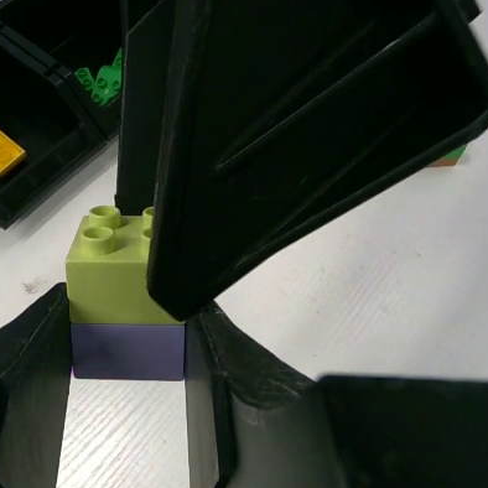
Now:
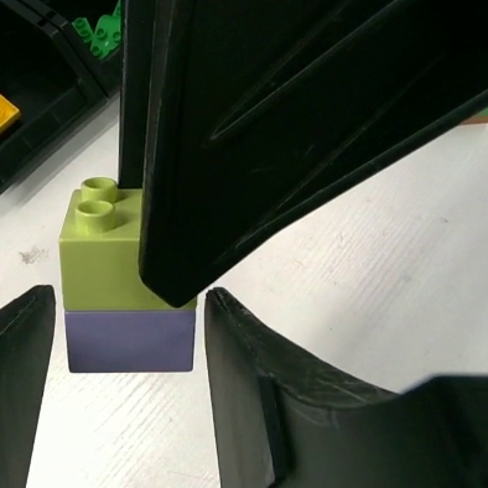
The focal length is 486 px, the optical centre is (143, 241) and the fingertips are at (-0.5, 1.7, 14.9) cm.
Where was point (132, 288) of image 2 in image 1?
[131, 305]
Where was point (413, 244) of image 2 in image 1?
[388, 277]
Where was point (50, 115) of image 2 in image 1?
[53, 156]
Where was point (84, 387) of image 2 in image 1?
[84, 410]
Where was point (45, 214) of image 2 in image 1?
[47, 248]
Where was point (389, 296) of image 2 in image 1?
[367, 325]
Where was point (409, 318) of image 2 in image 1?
[386, 345]
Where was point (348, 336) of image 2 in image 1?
[330, 361]
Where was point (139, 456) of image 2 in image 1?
[134, 477]
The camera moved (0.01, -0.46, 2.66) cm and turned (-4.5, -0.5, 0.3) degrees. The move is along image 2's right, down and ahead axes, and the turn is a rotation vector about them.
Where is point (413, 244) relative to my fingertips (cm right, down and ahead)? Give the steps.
Match in image 1: (388, 277)
Lens distortion: small
Corrected for the turn = (388, 277) rotated by (4.5, 0.5, -0.3) degrees = (393, 238)
Disparity in x = 393 - 413 = -20 px
Pixels from centre = 393 - 143 = 250 px
Depth = (focal length · move right - pixels from centre · move ahead) / disparity = (486 · 0.01 - 250 · 2.66) / (-20) = (4.86 - 665) / (-20) = -660.14 / (-20) = 33.0 cm
Right of the camera ≈ 18.5 cm
Down from the camera ≈ 0.2 cm
Offset = (right, down, depth) - fingertips = (18.5, 0.2, 33.0) - (-0.5, 1.7, 14.9) = (19.0, -1.5, 18.1) cm
Between the fingers? no
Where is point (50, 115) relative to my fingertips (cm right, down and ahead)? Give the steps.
Match in image 1: (53, 156)
Lens distortion: small
Corrected for the turn = (53, 156) rotated by (4.5, 0.5, -0.3) degrees = (55, 117)
Disparity in x = 55 - 50 = 5 px, too small to triangulate
Depth by eye ≈ 38.1 cm
Right of the camera = (x - centre x) · depth / focal length = (50 - 143) · 38.1 / 486 = -7.3 cm
Down from the camera = (y - centre y) · depth / focal length = (115 - 241) · 38.1 / 486 = -9.9 cm
Offset = (right, down, depth) - fingertips = (-7.3, -9.9, 38.1) - (-0.5, 1.7, 14.9) = (-6.8, -11.6, 23.2) cm
Between the fingers? no
